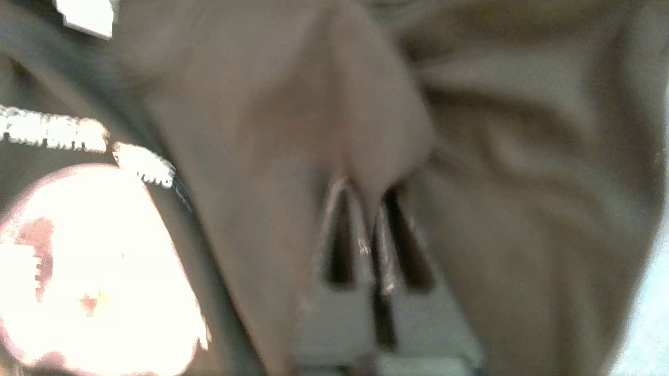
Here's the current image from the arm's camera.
the spot at pixel [312, 141] depth value - 158 millimeters
estimated depth of the spot at pixel [561, 263] - 135 millimeters
more distant: the spot at pixel [292, 130] or the spot at pixel [570, 156] - the spot at pixel [292, 130]
distance from camera to the spot at pixel [540, 359] - 131 millimeters
measured depth of the spot at pixel [518, 121] - 137 millimeters
